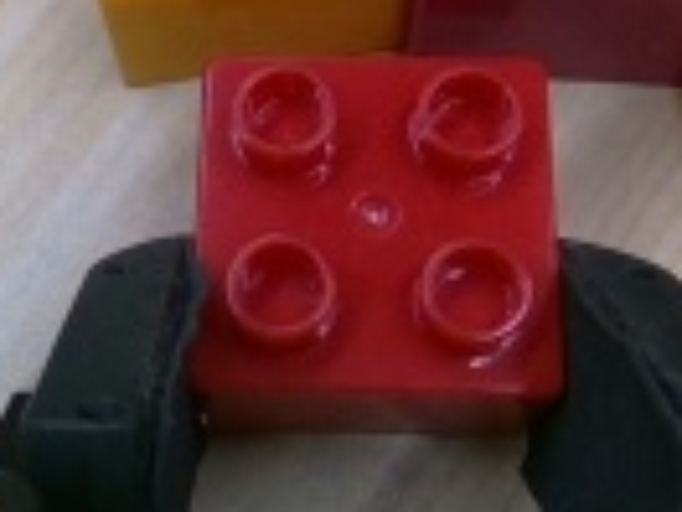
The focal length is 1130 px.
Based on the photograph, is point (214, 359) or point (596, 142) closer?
point (214, 359)

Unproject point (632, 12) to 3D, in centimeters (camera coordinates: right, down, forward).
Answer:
(2.8, -2.4, 11.2)

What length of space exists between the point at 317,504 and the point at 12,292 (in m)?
0.039

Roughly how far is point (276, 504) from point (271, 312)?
32 millimetres

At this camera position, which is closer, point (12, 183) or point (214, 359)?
point (214, 359)

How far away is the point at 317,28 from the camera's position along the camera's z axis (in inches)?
4.66

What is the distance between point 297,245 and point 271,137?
13mm

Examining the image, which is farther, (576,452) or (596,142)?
(596,142)

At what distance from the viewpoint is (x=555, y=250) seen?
8.8cm

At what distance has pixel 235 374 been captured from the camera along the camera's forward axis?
0.276ft

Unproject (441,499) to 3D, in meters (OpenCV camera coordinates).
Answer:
(0.010, 0.024, 0.111)

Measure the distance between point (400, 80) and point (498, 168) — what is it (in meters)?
0.011

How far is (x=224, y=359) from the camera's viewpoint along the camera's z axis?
8.5 centimetres

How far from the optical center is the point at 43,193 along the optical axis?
121mm

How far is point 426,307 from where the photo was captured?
8.2 cm

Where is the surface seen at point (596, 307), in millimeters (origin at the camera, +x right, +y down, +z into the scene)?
(18, 4, 83)

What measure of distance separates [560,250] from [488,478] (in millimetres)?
30

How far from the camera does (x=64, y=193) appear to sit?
121 millimetres

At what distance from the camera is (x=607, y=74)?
124 millimetres

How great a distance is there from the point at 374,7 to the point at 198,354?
48mm

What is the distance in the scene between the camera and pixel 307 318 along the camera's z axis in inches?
3.19
